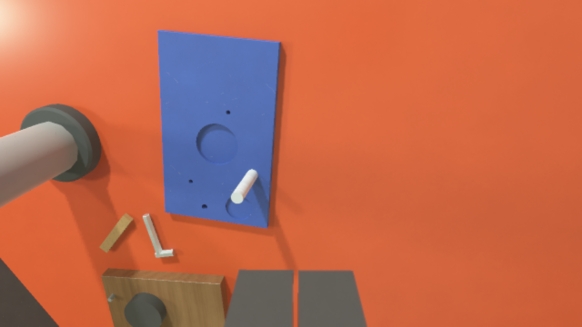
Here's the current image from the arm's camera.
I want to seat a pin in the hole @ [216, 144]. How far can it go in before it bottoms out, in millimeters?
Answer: 5
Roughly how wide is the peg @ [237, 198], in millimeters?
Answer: 12
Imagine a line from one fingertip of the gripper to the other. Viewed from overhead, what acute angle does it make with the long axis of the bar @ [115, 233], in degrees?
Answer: 50
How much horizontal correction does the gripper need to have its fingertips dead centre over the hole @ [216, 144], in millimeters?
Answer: 154
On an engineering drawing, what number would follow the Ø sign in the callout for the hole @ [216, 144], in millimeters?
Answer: 47
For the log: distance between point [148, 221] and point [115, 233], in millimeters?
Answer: 52
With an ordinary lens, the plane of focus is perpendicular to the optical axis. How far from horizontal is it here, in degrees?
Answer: 23
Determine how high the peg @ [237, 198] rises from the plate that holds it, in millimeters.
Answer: 59
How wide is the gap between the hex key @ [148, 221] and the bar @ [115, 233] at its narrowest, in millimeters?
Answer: 17
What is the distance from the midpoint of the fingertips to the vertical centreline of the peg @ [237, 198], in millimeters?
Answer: 144
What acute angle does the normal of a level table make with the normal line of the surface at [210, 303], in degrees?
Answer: 0
